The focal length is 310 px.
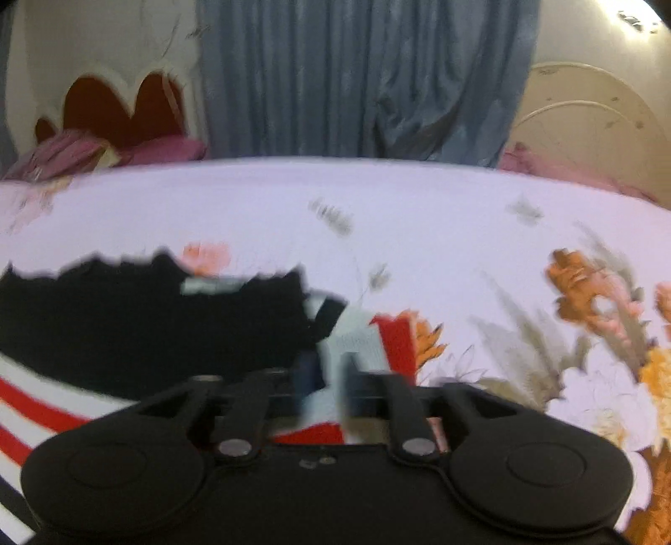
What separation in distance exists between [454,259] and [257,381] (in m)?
0.207

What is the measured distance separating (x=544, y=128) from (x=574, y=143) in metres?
0.208

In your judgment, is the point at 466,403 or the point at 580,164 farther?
the point at 580,164

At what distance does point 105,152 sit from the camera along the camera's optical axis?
3.778ft

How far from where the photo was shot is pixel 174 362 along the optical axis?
167 mm

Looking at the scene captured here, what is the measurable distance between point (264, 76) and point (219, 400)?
1.416m

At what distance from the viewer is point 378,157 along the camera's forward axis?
129.2cm

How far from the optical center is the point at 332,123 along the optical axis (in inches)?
48.55

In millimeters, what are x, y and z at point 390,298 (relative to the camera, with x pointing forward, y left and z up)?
(219, -43, -9)

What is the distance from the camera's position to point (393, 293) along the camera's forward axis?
0.222 m

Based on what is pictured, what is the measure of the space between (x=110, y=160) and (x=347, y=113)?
1170mm

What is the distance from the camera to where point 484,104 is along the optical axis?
3.328 ft

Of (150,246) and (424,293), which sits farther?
(150,246)

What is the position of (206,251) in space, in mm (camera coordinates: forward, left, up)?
(257, 108, 30)

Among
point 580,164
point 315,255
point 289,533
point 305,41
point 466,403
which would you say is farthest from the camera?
point 580,164

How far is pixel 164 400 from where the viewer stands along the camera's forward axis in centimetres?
7.3

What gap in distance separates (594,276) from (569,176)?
1.400 m

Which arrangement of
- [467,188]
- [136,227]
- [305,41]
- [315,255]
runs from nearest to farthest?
[315,255]
[136,227]
[467,188]
[305,41]

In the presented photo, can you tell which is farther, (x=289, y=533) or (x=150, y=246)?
(x=150, y=246)

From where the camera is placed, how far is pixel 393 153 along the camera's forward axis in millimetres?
1233

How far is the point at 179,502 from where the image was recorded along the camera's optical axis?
0.039 m

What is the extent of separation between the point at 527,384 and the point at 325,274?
0.544 feet

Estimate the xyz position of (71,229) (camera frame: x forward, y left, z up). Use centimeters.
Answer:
(29.4, 33.4, 7.3)
